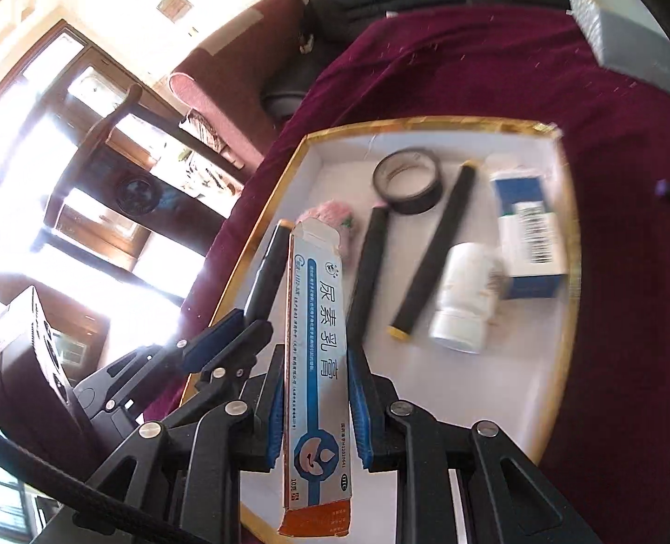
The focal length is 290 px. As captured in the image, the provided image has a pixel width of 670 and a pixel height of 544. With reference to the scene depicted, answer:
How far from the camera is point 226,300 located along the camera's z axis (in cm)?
21.7

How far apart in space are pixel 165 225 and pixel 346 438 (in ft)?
2.10

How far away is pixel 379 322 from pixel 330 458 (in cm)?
11.3

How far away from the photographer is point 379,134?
230mm

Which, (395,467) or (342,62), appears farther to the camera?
(342,62)

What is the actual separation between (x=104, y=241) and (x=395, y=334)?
10.219 ft

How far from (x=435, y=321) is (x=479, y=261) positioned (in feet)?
0.14

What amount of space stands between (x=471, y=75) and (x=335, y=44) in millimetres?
1298

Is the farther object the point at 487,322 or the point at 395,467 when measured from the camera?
the point at 487,322

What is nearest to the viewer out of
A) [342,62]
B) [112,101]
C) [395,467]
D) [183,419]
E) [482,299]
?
[395,467]

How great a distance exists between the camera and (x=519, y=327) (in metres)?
0.14

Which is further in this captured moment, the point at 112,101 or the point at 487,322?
the point at 112,101

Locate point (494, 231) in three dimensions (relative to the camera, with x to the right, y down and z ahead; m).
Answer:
(0.111, -0.029, 0.176)

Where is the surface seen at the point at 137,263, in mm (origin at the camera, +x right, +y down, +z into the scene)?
(-1991, -104, 2422)

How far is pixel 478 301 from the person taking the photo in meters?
0.14

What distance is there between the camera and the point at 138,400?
0.417 ft

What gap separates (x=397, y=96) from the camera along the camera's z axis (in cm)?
28.6

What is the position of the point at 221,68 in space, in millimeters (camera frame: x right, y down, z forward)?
(-471, -891, 939)

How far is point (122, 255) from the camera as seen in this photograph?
2369 mm

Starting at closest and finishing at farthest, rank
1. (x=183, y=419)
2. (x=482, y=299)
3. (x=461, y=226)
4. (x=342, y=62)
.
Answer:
1. (x=183, y=419)
2. (x=482, y=299)
3. (x=461, y=226)
4. (x=342, y=62)

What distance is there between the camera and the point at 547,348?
0.427ft

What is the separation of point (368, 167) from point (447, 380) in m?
0.20

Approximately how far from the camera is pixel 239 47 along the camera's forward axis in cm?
95.9
